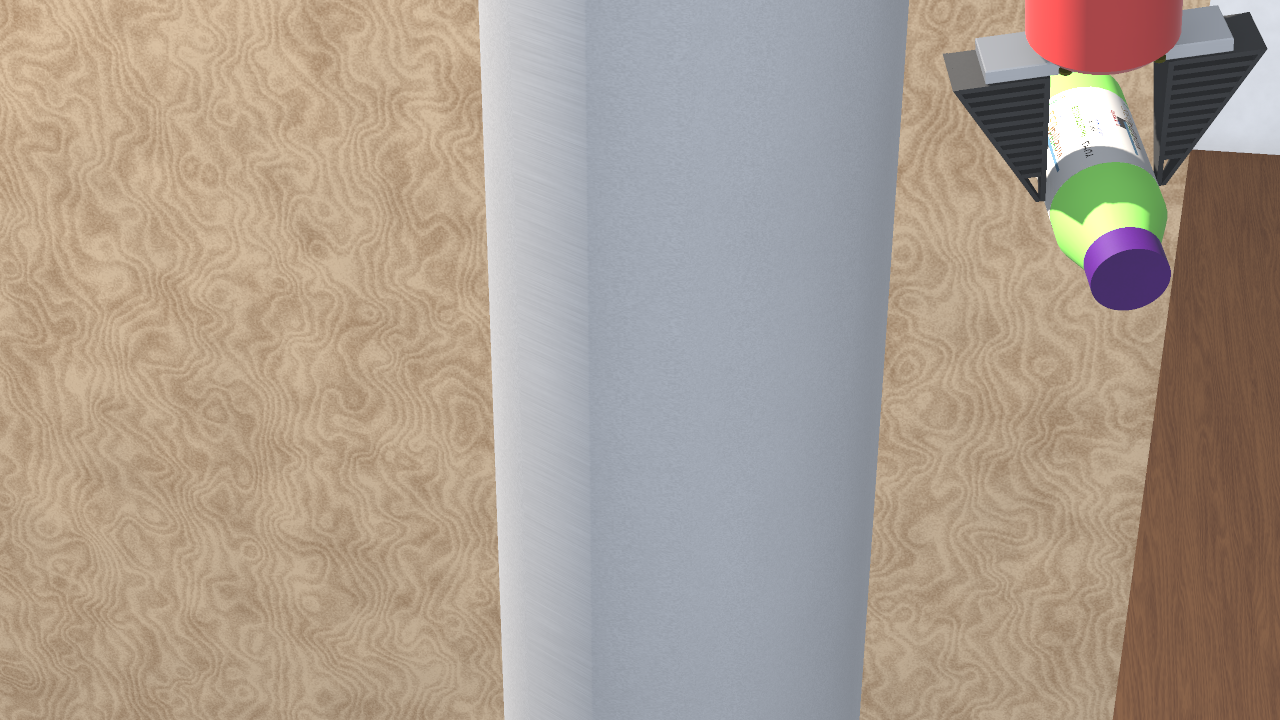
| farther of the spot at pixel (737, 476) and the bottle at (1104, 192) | The bottle at (1104, 192). |
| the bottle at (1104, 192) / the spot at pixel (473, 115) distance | 316 mm. |
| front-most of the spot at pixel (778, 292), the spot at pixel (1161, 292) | The spot at pixel (778, 292). |
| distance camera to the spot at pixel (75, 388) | 1093 mm. |
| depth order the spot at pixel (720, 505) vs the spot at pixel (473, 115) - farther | The spot at pixel (473, 115). |
